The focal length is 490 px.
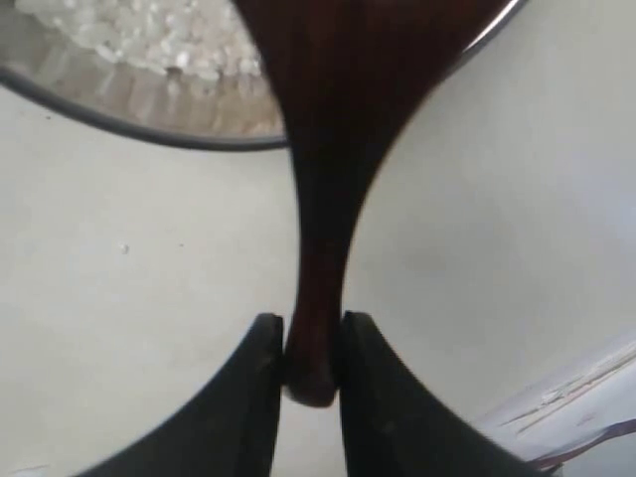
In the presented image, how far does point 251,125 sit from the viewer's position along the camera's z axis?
0.373 feet

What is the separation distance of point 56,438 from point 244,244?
0.523 ft

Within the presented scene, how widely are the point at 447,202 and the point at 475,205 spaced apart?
0.060 feet

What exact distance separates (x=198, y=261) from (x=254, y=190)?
4.4 cm

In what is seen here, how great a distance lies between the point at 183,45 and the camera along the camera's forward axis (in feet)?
0.361

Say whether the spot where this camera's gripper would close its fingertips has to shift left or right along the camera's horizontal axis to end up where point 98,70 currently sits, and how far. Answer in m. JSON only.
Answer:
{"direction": "left", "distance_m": 0.045}

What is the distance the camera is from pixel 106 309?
0.711 feet

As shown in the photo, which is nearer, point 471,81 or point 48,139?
point 48,139

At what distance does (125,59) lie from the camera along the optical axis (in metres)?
0.107

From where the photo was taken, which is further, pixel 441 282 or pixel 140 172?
pixel 441 282

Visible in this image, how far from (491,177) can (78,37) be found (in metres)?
0.193

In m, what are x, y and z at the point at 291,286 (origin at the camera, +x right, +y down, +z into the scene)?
(-0.013, 0.035, 0.246)

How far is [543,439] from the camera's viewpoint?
505 millimetres

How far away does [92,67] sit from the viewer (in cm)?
10.3

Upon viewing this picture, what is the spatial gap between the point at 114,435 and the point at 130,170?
183mm

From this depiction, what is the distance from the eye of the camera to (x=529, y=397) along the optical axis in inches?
17.55

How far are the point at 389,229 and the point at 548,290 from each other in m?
0.154

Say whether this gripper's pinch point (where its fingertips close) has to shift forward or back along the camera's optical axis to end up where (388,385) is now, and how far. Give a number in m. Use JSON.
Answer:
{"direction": "back", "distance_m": 0.036}

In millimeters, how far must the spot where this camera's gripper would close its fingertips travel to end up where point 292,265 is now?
117

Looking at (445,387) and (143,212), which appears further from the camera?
(445,387)

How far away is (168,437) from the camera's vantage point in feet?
0.221

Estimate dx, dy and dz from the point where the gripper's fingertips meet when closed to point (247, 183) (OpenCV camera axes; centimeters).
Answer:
(-2.7, -4.6, 7.6)

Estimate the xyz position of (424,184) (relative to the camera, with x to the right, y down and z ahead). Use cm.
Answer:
(5.0, -1.6, 22.8)

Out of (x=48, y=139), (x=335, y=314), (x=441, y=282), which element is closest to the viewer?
(x=335, y=314)

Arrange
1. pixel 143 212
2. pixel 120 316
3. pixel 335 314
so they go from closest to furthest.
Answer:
1. pixel 335 314
2. pixel 143 212
3. pixel 120 316

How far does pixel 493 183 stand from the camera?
0.243 meters

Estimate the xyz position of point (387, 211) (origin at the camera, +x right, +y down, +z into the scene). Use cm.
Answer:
(3.3, -0.3, 23.2)
